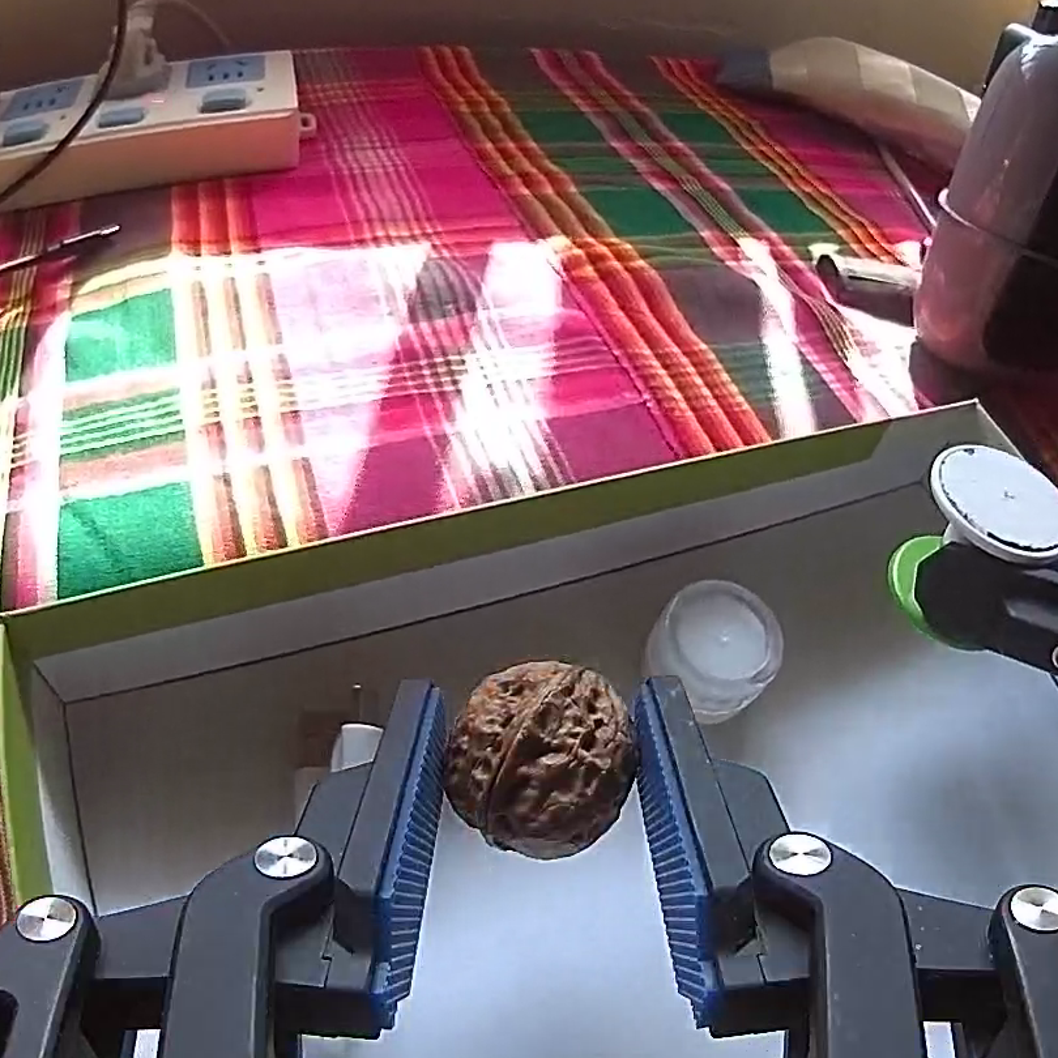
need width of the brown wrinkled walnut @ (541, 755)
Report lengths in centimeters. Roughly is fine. 3 centimeters, roughly.
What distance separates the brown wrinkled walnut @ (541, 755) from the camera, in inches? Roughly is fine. Maybe 4 inches.
